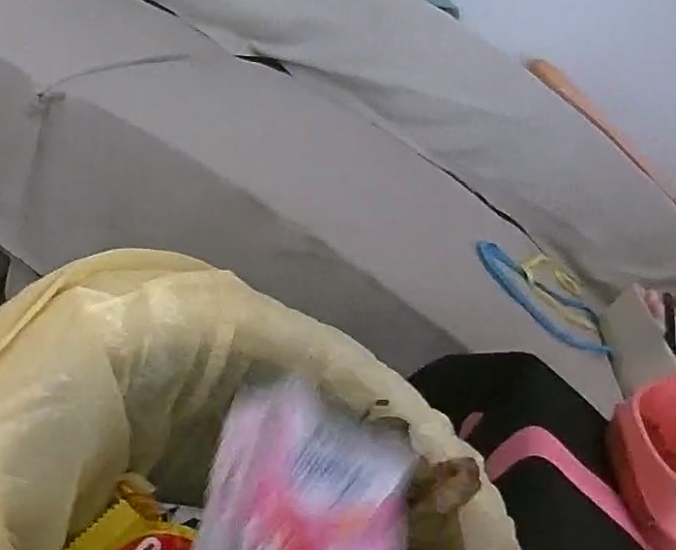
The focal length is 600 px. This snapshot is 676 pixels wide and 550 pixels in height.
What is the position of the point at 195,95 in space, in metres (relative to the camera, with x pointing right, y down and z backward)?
(-0.185, -0.258, -0.792)

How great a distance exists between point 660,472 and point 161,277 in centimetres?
33.2

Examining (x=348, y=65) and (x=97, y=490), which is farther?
(x=348, y=65)

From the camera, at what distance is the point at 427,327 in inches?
24.60

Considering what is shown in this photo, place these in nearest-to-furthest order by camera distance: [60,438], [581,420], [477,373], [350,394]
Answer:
[60,438] → [350,394] → [581,420] → [477,373]

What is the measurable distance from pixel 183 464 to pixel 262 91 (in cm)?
80.6

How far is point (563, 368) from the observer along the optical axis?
689 mm

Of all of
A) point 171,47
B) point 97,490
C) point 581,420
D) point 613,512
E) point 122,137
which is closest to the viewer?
point 97,490

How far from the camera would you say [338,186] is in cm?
76.0

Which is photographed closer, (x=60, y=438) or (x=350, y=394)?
(x=60, y=438)

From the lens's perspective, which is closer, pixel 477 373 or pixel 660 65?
pixel 477 373

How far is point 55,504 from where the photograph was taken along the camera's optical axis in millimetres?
143

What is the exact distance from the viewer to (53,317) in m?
0.168

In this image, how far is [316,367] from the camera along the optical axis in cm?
25.4

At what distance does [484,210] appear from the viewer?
103.4 cm

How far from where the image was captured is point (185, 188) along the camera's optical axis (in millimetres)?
636

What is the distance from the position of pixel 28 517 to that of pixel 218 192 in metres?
0.528

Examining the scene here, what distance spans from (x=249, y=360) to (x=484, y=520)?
12.2 centimetres

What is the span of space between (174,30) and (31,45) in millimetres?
371

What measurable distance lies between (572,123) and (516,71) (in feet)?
0.488

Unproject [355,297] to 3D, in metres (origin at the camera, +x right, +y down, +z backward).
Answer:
(0.018, 0.024, -0.632)

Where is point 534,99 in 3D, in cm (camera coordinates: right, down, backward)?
(40.5, -37.2, -113.9)

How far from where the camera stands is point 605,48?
4.004 ft
